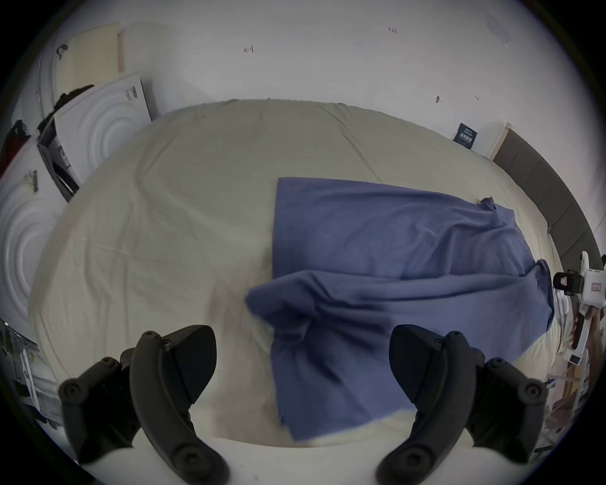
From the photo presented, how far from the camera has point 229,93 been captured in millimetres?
404

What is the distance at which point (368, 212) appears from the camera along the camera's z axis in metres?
0.151

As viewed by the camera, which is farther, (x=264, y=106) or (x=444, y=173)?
(x=264, y=106)

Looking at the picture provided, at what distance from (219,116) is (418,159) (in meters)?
0.374

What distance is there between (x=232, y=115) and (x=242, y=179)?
23.5cm

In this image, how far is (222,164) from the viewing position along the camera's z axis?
6.97 inches

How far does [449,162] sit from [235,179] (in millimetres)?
368

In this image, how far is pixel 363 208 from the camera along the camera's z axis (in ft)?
0.501

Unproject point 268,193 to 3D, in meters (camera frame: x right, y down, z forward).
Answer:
(-0.031, -0.044, 0.155)

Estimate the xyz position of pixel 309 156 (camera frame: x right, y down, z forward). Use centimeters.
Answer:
(0.8, -10.1, 19.2)

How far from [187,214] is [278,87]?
503mm

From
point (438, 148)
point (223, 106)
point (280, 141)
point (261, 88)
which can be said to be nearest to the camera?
point (280, 141)

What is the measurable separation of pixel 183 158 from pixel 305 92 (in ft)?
1.367

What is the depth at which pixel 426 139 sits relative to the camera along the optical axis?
296mm

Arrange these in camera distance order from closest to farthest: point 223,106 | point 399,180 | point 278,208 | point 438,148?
point 278,208, point 399,180, point 438,148, point 223,106

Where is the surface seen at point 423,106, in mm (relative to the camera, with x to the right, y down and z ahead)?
(429, -489, 419)

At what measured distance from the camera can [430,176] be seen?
20.0cm

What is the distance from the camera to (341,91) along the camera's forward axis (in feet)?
1.308

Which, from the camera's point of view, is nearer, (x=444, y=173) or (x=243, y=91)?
(x=444, y=173)

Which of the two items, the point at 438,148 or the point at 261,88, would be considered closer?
the point at 438,148

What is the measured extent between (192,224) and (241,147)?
0.123 m

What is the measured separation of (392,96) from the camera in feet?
1.318

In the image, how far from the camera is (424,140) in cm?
28.5
